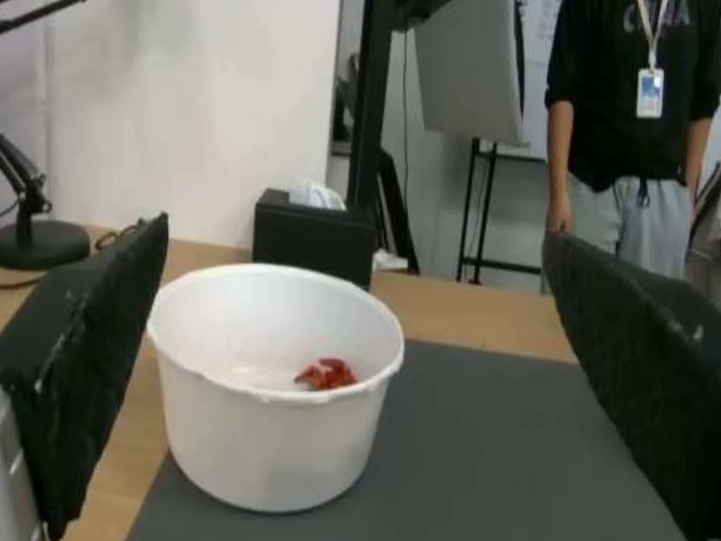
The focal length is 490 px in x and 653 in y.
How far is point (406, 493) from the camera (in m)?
0.421
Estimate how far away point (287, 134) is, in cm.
90.0
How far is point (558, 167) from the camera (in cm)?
163.4
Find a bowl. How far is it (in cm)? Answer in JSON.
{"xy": [268, 444], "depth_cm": 36.6}
